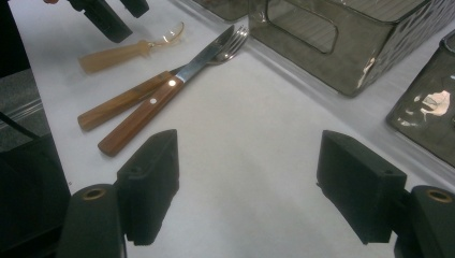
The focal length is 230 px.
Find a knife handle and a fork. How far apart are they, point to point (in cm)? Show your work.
Knife handle: pixel (116, 141), depth ≈ 19.7 cm
Fork: pixel (101, 113), depth ≈ 21.7 cm
Gap in the image plane ≈ 3.5 cm
Depth gap = 21.7 - 19.7 = 2.0 cm
Straight-line distance = √(gap in the image plane² + depth gap²) = √(3.5² + 2.0²) = 4.0 cm
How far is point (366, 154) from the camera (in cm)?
7.7
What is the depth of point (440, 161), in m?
0.177
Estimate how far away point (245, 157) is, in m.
0.192
